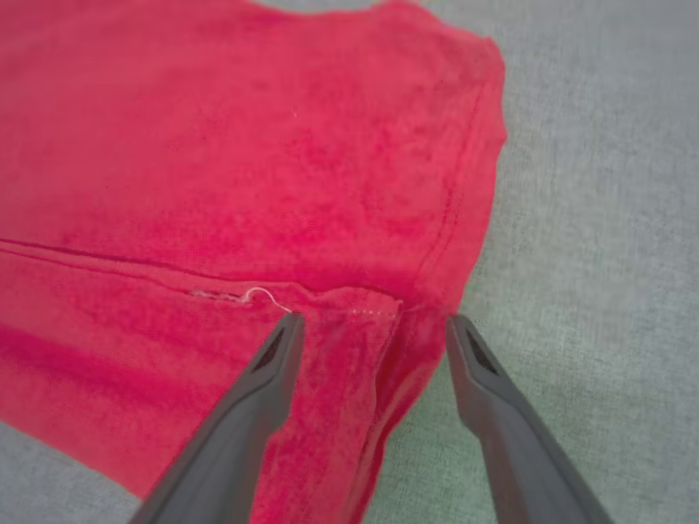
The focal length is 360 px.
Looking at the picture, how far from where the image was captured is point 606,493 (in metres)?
0.12

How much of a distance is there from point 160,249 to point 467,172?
0.13 m

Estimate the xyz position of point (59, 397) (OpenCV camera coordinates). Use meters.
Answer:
(-0.109, 0.051, 0.137)

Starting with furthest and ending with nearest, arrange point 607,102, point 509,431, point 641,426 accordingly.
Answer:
point 607,102, point 641,426, point 509,431

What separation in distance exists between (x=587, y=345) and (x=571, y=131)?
98mm

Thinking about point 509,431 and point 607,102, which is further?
point 607,102

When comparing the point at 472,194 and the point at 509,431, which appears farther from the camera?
the point at 472,194

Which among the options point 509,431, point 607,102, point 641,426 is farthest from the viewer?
point 607,102

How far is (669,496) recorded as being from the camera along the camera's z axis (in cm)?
11.8

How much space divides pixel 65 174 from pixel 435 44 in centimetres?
17.4

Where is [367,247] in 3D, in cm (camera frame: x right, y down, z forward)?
(0.7, -0.5, 13.9)

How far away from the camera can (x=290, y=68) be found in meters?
0.17

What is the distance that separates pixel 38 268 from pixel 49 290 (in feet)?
0.04

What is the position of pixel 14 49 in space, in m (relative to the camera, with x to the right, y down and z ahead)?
(-0.172, -0.109, 0.182)

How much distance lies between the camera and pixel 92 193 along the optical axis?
158 millimetres

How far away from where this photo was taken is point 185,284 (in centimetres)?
14.2

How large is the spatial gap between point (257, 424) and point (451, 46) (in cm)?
16.6

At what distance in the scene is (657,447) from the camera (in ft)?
0.40

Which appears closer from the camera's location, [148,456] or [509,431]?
[509,431]

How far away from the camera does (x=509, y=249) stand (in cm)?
14.5

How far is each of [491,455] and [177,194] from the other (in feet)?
0.48

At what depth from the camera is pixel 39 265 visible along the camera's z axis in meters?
0.15

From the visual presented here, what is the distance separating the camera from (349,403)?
0.409 feet
